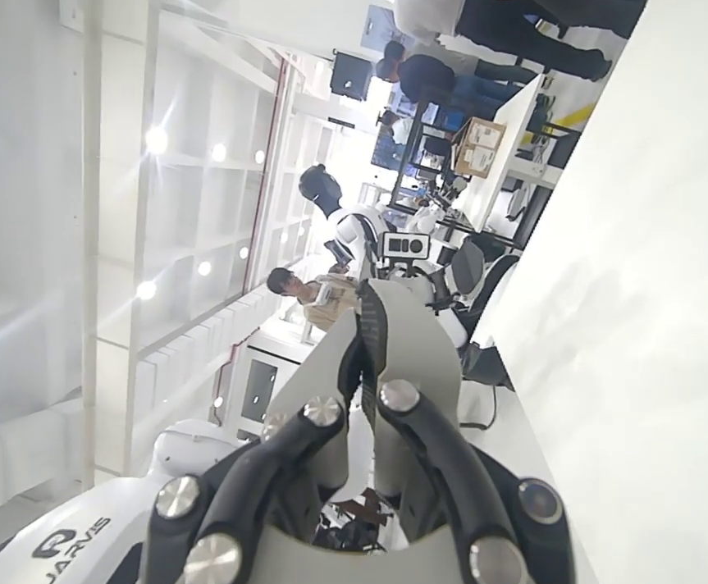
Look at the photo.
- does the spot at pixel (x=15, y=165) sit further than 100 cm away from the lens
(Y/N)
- Y
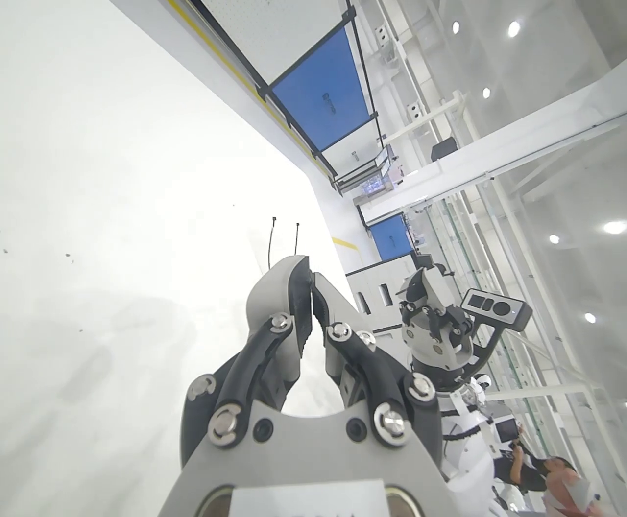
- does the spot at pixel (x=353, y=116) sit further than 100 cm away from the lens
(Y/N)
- Y
